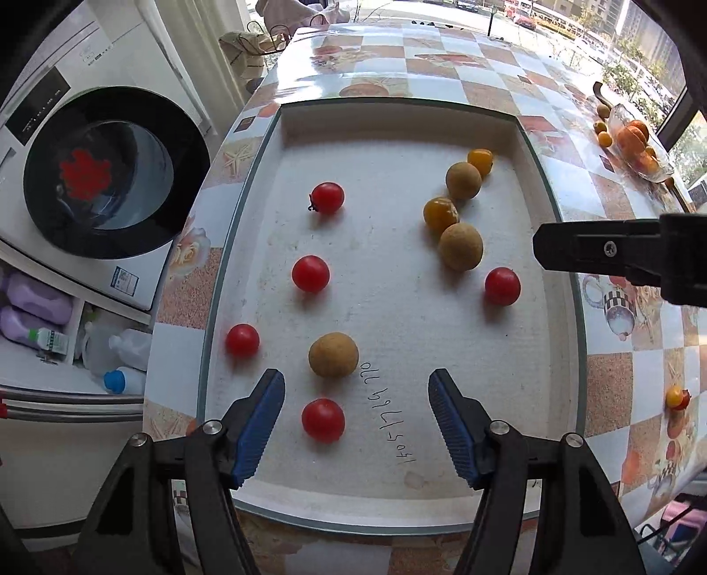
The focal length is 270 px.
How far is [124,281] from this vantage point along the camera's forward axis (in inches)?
24.35

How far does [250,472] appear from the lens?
0.069 metres

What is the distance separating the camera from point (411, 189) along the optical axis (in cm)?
18.3

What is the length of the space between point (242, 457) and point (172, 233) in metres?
0.718

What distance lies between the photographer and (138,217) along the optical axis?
0.515 metres

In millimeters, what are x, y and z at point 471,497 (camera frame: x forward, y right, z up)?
(122, 69, -117)

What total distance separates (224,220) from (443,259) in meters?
0.168

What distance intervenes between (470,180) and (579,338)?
12.1 centimetres

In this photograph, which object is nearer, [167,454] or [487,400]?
[167,454]

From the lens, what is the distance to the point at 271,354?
157 mm

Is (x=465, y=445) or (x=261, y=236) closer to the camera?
(x=465, y=445)

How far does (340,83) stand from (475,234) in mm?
254

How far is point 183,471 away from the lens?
0.058m

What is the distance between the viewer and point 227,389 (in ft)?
0.487

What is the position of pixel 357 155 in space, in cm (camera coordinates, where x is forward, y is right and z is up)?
(19.7, 0.1, 11.8)

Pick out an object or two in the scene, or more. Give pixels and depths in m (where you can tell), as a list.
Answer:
- white tray (398, 120): 0.195 m
- washing machine (111, 173)
- red tomato (323, 419): 0.127 m
- brown fruit (332, 354): 0.133 m

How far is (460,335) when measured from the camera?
0.493ft

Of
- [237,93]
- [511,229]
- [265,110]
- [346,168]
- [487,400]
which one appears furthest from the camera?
[237,93]
